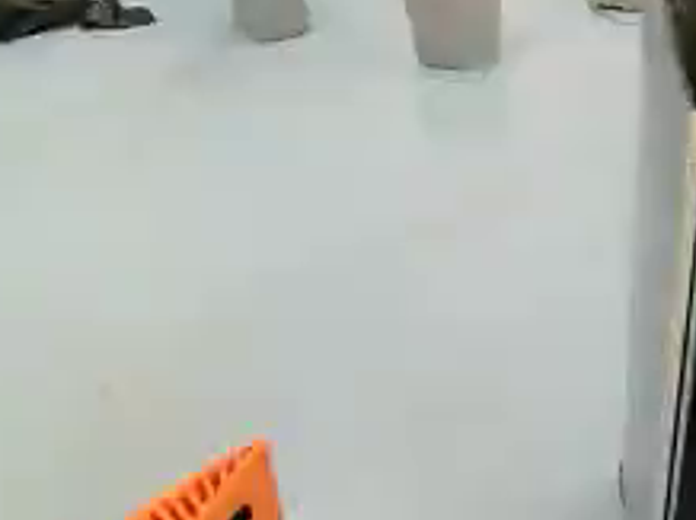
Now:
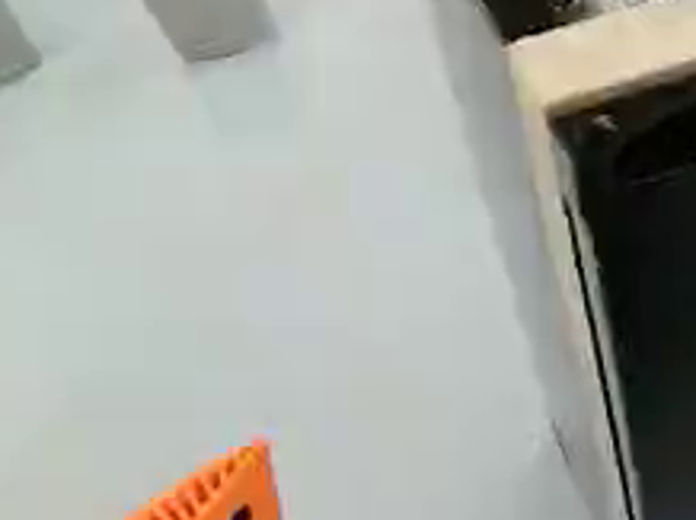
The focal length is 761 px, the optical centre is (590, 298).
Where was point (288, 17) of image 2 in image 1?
[519, 54]
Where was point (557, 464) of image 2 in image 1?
[612, 505]
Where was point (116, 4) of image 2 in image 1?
[382, 3]
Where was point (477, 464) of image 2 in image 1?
[546, 475]
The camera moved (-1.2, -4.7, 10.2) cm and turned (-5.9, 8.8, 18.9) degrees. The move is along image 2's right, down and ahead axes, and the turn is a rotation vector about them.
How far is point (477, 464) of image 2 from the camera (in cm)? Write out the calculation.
In image 1: (546, 475)
Lens distortion: small
Without the rotation = (546, 475) rotated by (5.9, -8.8, -18.9) degrees = (478, 421)
Disparity in y = 421 - 464 = -43 px
Pixels from centre = 421 - 298 = 123 px
Depth = (focal length × move down - pixels from centre × move ahead) / disparity = (761 × (-4.7) - 123 × 10.2) / (-43) = (-3576.7 - 1254.6) / (-43) = -4831.3 / (-43) = 112.4 cm
